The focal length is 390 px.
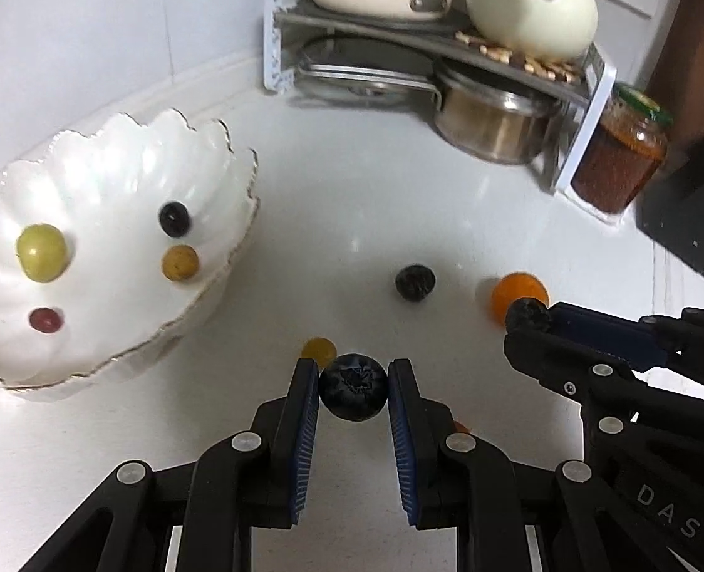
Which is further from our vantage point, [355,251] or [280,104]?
[280,104]

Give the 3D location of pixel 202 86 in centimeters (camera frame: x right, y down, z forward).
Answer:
(-19.5, -25.7, 42.5)

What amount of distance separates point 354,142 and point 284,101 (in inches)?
5.54

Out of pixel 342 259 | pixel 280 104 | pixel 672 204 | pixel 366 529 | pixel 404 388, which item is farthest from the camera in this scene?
pixel 280 104

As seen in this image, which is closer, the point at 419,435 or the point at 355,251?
the point at 419,435

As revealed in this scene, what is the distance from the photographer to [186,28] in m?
0.359

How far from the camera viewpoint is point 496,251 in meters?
0.329

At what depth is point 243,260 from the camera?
0.969 feet

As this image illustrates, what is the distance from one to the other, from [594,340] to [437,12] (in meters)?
0.402

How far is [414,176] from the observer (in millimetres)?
388

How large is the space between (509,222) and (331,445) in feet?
0.888

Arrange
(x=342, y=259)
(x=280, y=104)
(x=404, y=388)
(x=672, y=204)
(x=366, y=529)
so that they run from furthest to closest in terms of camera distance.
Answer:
(x=280, y=104) → (x=672, y=204) → (x=342, y=259) → (x=366, y=529) → (x=404, y=388)

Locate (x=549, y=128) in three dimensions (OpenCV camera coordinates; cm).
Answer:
(24.5, -19.2, 40.2)

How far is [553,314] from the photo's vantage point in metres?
0.149

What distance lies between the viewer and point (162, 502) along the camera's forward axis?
0.062m

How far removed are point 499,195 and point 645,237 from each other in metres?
0.212

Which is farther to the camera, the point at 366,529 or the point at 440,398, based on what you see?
the point at 440,398

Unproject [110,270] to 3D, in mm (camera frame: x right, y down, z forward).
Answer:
(-194, -10, 267)

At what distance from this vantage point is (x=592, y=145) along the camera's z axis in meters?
0.351

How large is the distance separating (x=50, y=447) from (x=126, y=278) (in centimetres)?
14.4

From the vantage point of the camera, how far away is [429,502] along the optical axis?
6.4 cm

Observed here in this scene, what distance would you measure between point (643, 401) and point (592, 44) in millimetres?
462

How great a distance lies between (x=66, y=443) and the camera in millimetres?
186
